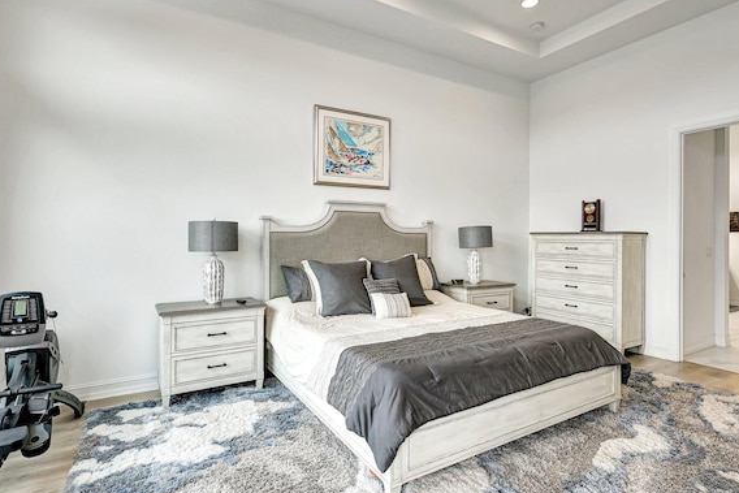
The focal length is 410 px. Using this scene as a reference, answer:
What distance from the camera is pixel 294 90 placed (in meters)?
3.74

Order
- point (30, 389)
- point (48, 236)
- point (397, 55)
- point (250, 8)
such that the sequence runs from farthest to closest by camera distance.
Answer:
point (397, 55)
point (250, 8)
point (48, 236)
point (30, 389)

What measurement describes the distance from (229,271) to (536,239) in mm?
3393

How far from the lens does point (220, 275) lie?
10.4ft

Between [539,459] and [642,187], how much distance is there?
335 cm

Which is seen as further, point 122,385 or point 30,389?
point 122,385

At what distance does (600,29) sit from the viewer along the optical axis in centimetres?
406

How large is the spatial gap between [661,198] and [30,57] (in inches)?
217

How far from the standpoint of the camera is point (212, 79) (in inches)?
133

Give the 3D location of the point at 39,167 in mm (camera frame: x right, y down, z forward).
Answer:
(-2309, -555, 2810)

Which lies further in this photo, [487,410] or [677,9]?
[677,9]

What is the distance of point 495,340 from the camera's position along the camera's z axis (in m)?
2.41

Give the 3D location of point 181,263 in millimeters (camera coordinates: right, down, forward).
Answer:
(-1524, 137, 3273)

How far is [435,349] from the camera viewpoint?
7.29ft

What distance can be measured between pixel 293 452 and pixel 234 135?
2.53 m

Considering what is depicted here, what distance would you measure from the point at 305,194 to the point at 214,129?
956 mm

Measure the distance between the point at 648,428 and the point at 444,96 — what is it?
3.66m

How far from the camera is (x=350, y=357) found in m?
2.18

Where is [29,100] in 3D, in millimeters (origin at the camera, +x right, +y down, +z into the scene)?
(-2364, -1012, 2786)

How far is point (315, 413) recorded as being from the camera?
2.57 meters

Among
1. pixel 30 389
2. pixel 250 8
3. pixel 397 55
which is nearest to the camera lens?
pixel 30 389

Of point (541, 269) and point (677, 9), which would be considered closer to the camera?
point (677, 9)

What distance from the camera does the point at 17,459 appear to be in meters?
2.13
